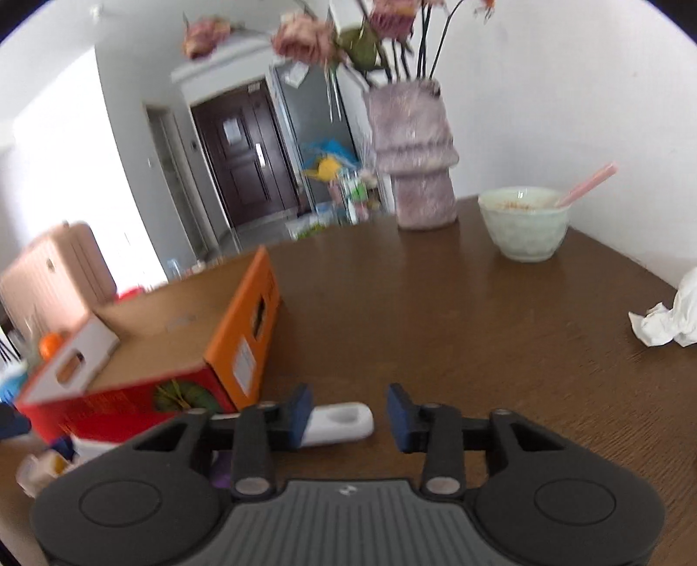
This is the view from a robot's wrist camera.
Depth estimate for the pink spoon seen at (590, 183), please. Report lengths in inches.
9.4 inches
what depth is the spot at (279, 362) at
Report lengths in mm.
294 millimetres
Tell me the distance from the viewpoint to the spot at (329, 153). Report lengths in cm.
231.1 centimetres
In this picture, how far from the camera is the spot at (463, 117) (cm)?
61.3 centimetres
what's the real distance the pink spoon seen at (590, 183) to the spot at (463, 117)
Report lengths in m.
0.494 metres
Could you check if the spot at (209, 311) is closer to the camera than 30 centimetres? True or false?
false
